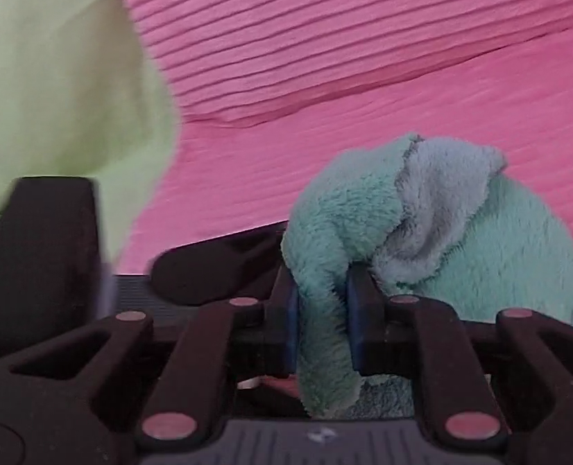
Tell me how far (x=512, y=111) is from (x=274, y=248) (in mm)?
250

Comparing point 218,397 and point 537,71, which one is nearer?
point 218,397

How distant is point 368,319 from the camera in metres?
0.098

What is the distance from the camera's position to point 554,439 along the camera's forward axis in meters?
0.054

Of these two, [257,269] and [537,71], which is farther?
[537,71]

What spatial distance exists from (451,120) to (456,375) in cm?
38.8

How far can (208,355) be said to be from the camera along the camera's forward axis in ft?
0.256

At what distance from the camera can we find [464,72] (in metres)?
0.482

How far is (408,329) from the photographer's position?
0.093m

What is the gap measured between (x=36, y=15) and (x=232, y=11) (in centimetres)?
33.8

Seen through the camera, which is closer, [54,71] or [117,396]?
[117,396]

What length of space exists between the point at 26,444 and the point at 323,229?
8.7 cm

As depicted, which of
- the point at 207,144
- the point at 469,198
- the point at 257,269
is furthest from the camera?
the point at 207,144

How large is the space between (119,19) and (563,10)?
550 mm

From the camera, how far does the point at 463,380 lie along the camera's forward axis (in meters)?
0.068

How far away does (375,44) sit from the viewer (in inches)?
20.27

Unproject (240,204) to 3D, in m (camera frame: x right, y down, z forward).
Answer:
(-0.042, -0.025, 0.473)

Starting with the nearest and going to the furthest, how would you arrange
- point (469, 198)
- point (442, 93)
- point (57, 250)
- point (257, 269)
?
point (469, 198) → point (57, 250) → point (257, 269) → point (442, 93)

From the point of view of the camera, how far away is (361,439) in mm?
61

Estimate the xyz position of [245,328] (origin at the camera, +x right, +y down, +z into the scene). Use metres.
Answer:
(-0.008, 0.018, 0.097)

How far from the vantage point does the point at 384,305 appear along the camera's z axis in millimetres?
101

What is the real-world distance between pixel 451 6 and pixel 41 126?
647 mm

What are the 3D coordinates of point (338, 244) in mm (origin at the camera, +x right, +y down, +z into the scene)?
(12, 3, 126)
